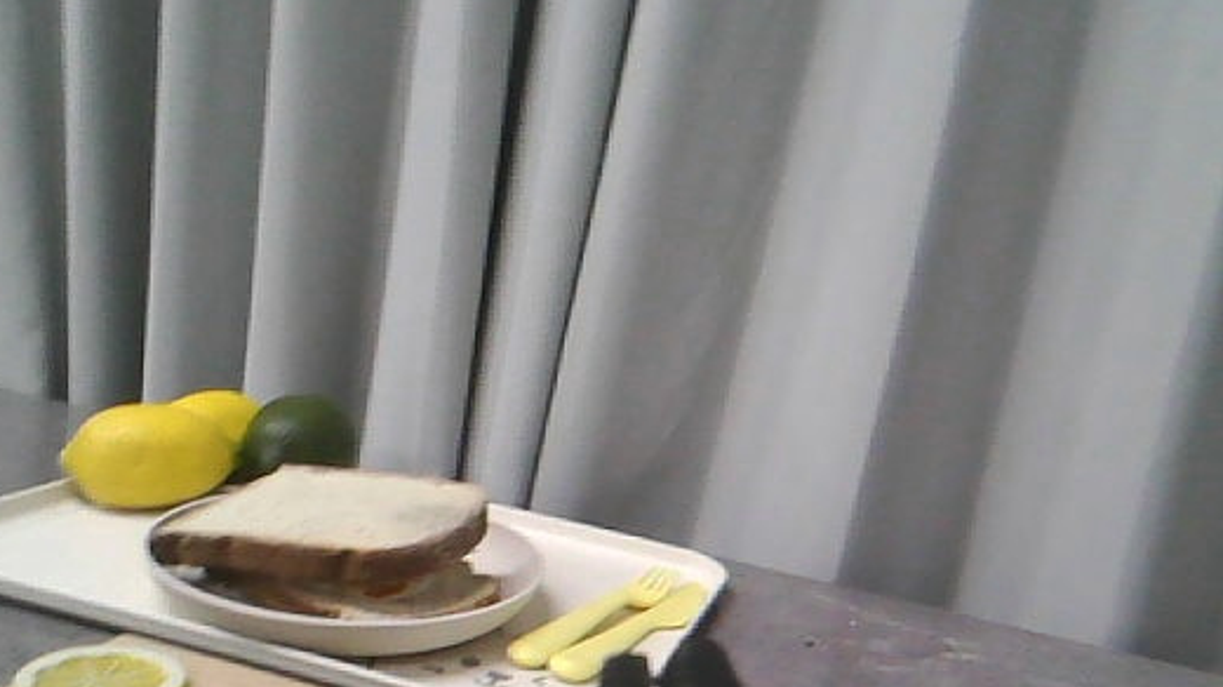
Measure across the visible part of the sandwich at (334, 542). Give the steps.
Real span ≈ 15.4 cm
Opposite edges: (149, 542), (478, 542)
Span in pixels = 478 − 149 = 329 px
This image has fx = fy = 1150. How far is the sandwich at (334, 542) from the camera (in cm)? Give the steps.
Distance from the camera = focal length × real span / span in pixels = 1150 × 15.4 / 329 = 53.8 cm
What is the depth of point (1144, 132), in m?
0.70
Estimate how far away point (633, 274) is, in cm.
77.9
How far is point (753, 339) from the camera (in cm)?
81.2
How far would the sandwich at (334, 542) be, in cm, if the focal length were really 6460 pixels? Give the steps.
Distance from the camera = focal length × real span / span in pixels = 6460 × 15.4 / 329 = 302.4 cm
